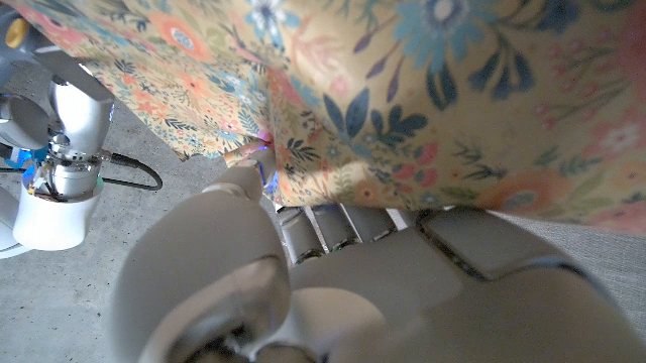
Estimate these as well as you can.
(1) Give the depth of pixel (56, 342) relative to the camera.
Solution: About 66.8 centimetres
(2) How much distance lies between pixel (94, 238) and pixel (56, 342), point to point?
Solution: About 29.4 centimetres
(3) Work out how far pixel (185, 175) is from the camera's viewpoint.
Solution: About 79.6 centimetres
(4) Quick sanity check: pixel (101, 349) more than 160 centimetres out from the camera?
Solution: No
(5) Is pixel (151, 165) in excess of 180 centimetres from the lens?
Solution: No
(6) How far is pixel (64, 330) to pixel (185, 175)?
Solution: About 53.6 centimetres
